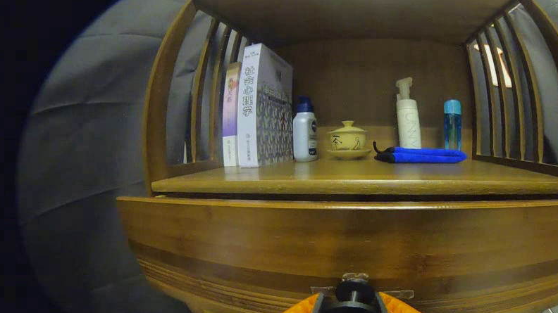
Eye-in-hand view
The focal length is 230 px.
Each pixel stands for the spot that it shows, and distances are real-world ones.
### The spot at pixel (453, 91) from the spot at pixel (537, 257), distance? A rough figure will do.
49 centimetres

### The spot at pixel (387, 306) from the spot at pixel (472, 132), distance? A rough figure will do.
52 centimetres

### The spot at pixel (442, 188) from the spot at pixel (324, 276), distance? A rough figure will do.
13 centimetres

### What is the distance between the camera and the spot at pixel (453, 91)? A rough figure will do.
42 centimetres

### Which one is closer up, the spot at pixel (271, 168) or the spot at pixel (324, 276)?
the spot at pixel (324, 276)

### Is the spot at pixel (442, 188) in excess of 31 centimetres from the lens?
nope

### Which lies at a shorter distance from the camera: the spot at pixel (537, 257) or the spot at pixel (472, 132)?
the spot at pixel (537, 257)

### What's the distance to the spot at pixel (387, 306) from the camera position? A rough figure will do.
10 centimetres

